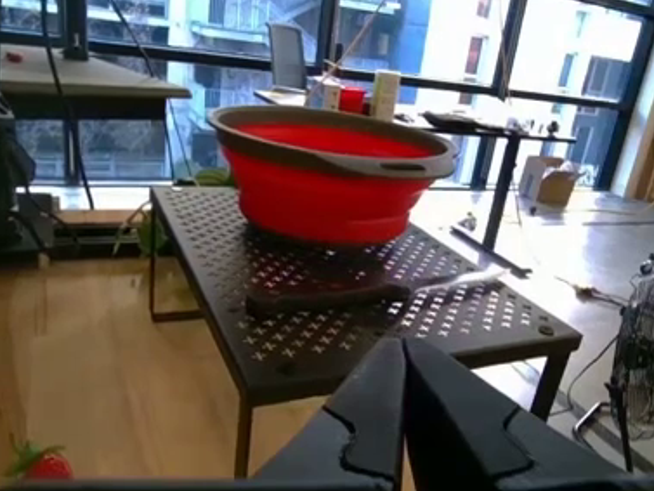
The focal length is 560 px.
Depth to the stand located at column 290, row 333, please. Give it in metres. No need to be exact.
0.31
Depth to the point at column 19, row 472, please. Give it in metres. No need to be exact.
0.35
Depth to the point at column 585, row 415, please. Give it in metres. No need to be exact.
1.86
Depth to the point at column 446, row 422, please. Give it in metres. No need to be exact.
0.07
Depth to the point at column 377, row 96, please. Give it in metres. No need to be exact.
2.40
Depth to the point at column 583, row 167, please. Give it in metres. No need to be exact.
4.86
